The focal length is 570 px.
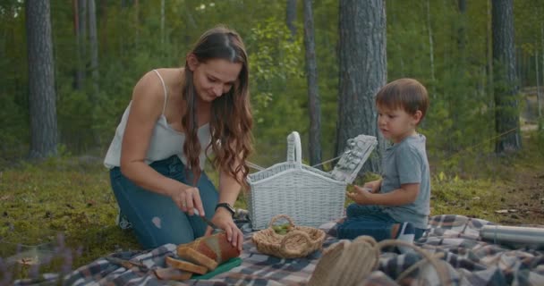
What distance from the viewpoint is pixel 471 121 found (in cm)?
1216

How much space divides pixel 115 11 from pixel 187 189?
738 inches

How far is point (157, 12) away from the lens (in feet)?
63.7

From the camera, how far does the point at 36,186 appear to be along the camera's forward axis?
22.8 feet

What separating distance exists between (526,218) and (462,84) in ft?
26.9

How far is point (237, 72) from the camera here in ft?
10.8

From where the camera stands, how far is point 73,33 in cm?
1978

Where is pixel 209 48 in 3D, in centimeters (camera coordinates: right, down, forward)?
(-35, -54, 322)

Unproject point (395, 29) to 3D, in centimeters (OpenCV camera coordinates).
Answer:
(314, -287, 1440)

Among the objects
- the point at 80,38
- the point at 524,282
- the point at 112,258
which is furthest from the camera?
the point at 80,38

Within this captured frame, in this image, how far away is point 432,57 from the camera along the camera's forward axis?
53.7 feet

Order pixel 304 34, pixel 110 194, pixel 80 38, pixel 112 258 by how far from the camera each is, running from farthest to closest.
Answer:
1. pixel 80 38
2. pixel 304 34
3. pixel 110 194
4. pixel 112 258

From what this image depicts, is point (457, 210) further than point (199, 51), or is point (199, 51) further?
point (457, 210)

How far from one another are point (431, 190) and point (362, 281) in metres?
3.84

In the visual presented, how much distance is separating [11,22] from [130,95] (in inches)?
291

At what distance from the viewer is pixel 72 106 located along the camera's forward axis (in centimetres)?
1434

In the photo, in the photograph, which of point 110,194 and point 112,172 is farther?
point 110,194

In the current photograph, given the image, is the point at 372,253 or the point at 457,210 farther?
the point at 457,210

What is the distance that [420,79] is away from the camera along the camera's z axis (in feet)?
44.2

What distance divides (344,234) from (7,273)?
2.04m

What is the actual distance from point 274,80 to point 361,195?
10644 millimetres

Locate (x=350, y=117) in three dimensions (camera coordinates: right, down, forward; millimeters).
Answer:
(878, -286, 6363)

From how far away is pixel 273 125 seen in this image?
44.7 ft
